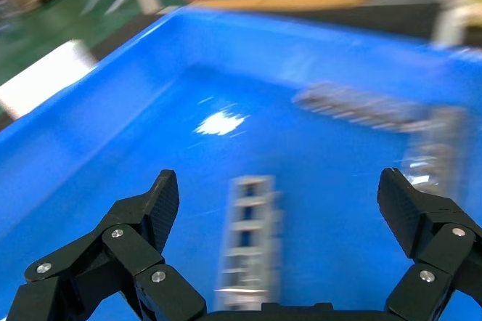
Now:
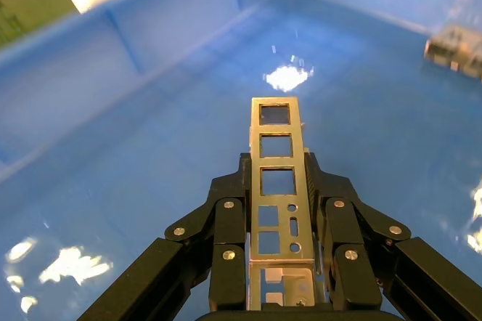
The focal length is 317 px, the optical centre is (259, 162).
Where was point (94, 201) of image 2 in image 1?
hidden
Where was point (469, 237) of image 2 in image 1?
hidden
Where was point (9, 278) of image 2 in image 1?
out of view
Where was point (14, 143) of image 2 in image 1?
out of view
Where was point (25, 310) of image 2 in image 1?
out of view
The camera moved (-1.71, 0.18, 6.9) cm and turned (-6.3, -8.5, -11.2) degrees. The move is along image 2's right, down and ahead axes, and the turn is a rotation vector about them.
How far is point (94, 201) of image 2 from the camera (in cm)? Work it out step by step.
Match in image 1: hidden, so can't triangulate
Depth ≈ 22.9 cm
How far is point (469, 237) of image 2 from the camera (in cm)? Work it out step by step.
Match in image 1: hidden, so can't triangulate
Depth ≈ 18.7 cm
